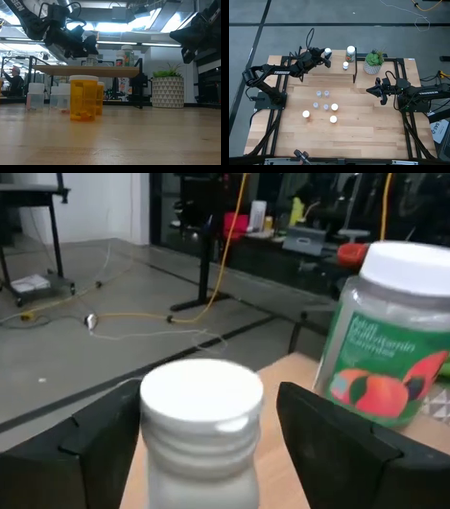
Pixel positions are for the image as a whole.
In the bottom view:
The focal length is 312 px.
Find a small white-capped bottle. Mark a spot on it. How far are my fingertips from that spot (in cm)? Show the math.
Where the fingertips would meet: at (211, 397), depth: about 11.0 cm
Small white-capped bottle: at (200, 418), depth: about 8.5 cm
Ahead = object depth - fingertip depth = 8.5 - 11.0 = -2.5 cm
Right of the fingertips: about -0.5 cm
Down from the fingertips: about 0.2 cm
Distance = sqrt(ahead^2 + right^2 + down^2) = sqrt((-2.5)^2 + (-0.5)^2 + 0.2^2) = 2.6 cm
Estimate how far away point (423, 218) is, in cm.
234.0
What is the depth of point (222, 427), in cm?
8.5
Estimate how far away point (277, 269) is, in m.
3.35
